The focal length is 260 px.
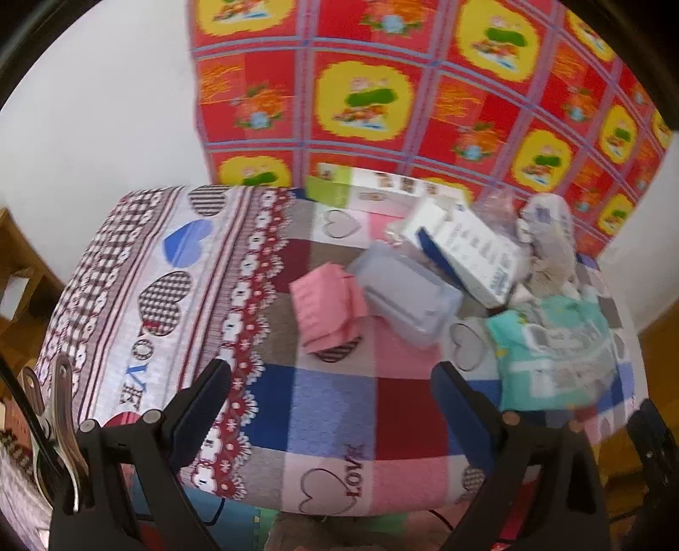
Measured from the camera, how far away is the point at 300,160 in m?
0.330

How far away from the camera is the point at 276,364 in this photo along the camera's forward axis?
223 mm

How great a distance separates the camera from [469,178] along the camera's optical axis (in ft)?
1.109

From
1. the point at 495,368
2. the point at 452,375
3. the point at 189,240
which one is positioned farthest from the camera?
the point at 189,240

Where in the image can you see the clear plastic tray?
(407, 292)

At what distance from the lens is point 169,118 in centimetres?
24.4

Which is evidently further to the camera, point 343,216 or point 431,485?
point 343,216

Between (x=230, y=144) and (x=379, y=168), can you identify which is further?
(x=379, y=168)

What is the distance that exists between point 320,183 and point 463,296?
0.765 feet

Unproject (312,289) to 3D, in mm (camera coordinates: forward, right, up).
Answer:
(250, -15, 0)

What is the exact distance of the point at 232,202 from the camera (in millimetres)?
328

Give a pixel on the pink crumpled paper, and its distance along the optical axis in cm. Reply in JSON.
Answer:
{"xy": [326, 311], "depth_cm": 23.4}

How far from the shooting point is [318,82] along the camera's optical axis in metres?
0.233

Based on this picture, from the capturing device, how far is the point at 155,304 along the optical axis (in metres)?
0.232

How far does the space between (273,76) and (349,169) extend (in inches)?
6.34

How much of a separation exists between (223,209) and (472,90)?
0.370m

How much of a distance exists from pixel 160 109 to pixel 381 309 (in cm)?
38.3

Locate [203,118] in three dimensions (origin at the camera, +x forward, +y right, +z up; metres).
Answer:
(0.254, -0.162, 0.222)

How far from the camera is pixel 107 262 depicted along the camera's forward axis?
24.8cm
